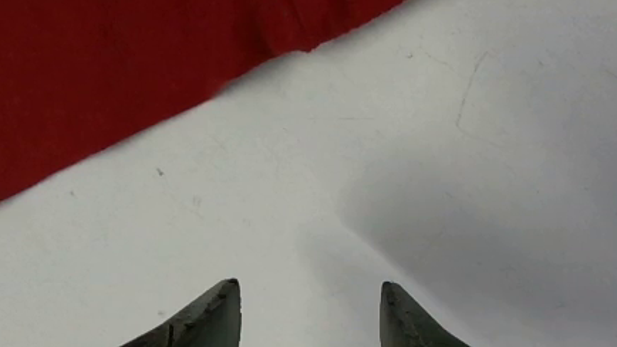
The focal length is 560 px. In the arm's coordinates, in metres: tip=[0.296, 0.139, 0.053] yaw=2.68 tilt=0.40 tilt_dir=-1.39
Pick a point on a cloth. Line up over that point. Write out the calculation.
Cloth: at (43, 22)
Spot straight below the gripper: (346, 213)
Error right in the picture ≈ -0.096 m
Error up in the picture ≈ 0.057 m
Picture right, in the arm's axes = (cos(yaw), sin(yaw)) = (cos(2.68), sin(2.68)) = (-0.895, 0.445)
Picture up, in the arm's axes = (-sin(yaw), cos(yaw)) = (-0.445, -0.895)
Move = error right · picture right + error up · picture up = -0.096 · (-0.895, 0.445) + 0.057 · (-0.445, -0.895) = (0.061, -0.094) m
New position = tip + move = (0.296, 0.139) + (0.061, -0.094) = (0.357, 0.045) m
Length of the move = √(0.061² + (-0.094)²) = 0.112 m
Lined up before moving (within 0.02 m)? 0.112 ≥ 0.02, so no
